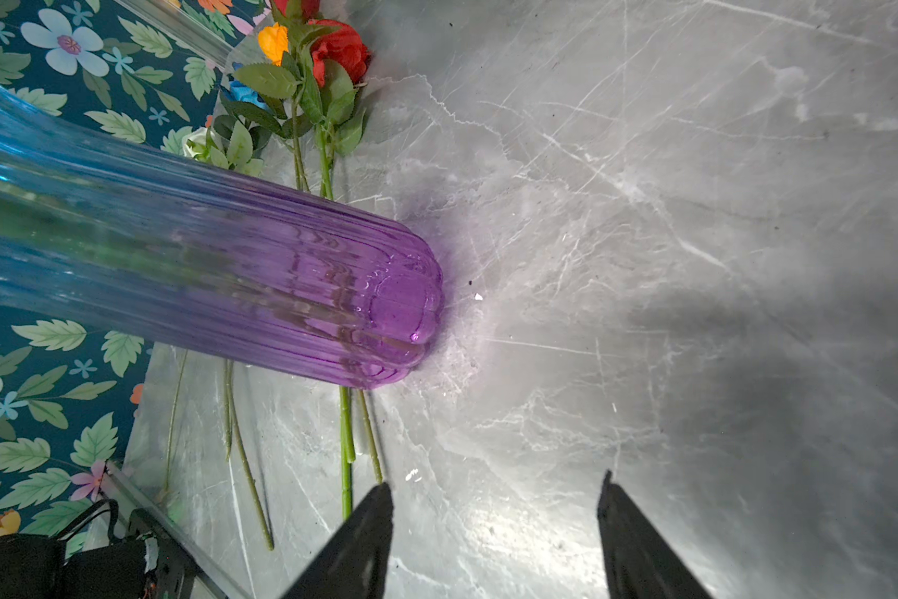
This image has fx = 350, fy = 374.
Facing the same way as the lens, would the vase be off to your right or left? Left.
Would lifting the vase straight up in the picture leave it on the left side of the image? Yes.
